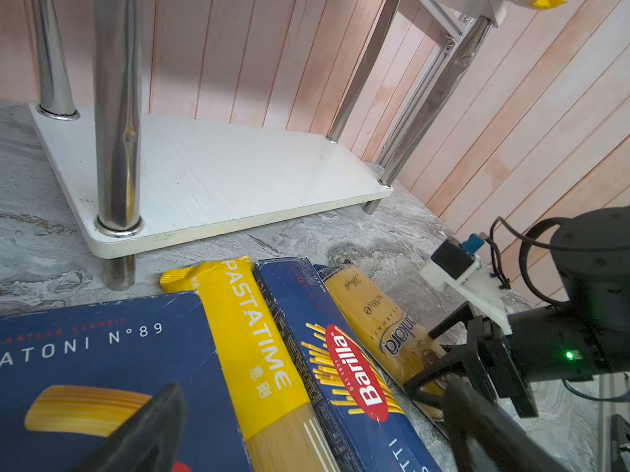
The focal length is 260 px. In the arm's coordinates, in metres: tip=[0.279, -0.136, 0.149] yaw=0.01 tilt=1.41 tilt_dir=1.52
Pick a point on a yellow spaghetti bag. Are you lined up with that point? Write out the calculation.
Yellow spaghetti bag: pixel (285, 439)
Where the gripper would land if it went straight down: (254, 466)
Offset right in the image ≈ 0.024 m
Offset up in the image ≈ 0.024 m
Image right, in the arm's axes = (cos(yaw), sin(yaw)) = (cos(0.01), sin(0.01)) = (1.000, 0.010)
Image up, in the arm's axes = (-sin(yaw), cos(yaw)) = (-0.010, 1.000)
Move = offset right × image right + offset up × image up = 0.024 × (1.000, 0.010) + 0.024 × (-0.010, 1.000) = (0.024, 0.024) m
Goal = tip + move = (0.279, -0.136) + (0.024, 0.024) = (0.303, -0.112) m
Distance to move = √(0.024² + 0.024²) = 0.034 m
Lined up (within 0.02 m)? 0.034 ≥ 0.02, so no
